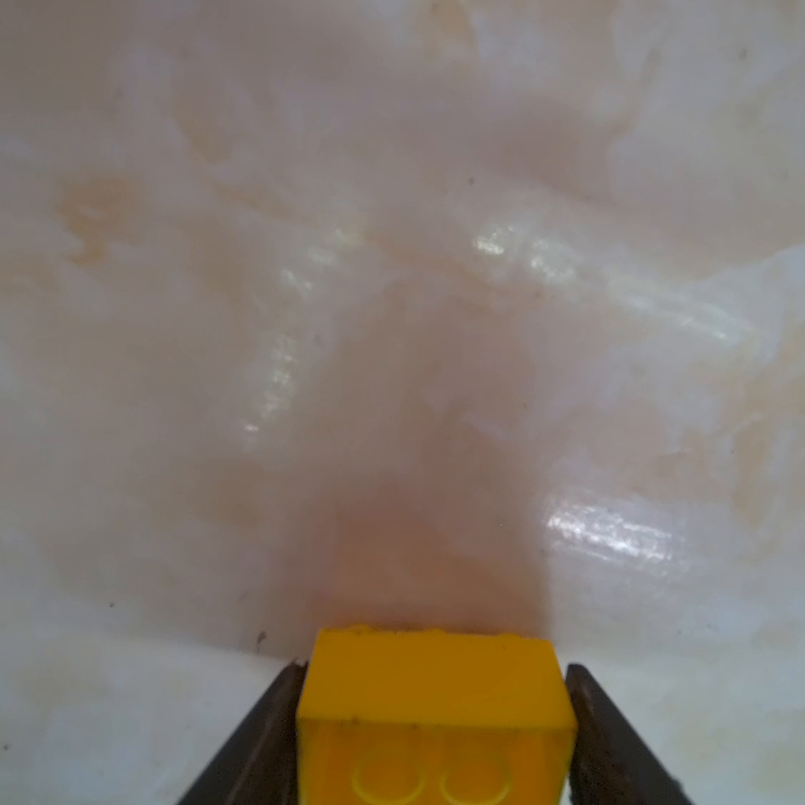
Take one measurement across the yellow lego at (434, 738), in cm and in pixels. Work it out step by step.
True size ≈ 4.6 cm
Edges: (298, 736), (574, 741)
Size in the image = √((574 − 298)² + (741 − 736)²) = 276 px
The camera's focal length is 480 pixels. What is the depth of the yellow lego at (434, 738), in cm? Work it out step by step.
Distance = focal length × true size / size in the image = 480 × 4.6 / 276 = 8.0 cm
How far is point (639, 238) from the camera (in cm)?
7.9
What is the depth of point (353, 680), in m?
0.086
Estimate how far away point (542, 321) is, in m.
0.082
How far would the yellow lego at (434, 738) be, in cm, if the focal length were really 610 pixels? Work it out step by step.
Distance = focal length × true size / size in the image = 610 × 4.6 / 276 = 10.2 cm
